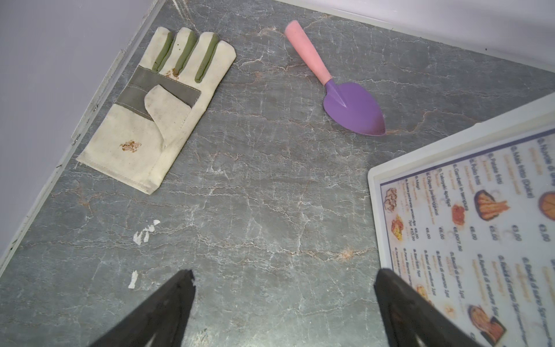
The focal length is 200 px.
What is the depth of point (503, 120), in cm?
14.6
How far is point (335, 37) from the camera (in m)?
0.34
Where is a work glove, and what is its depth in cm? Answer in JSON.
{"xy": [133, 147], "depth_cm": 28.9}
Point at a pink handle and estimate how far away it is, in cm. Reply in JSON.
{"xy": [295, 34], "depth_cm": 29.9}
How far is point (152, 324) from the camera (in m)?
0.07
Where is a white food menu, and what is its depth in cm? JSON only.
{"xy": [469, 210], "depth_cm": 16.0}
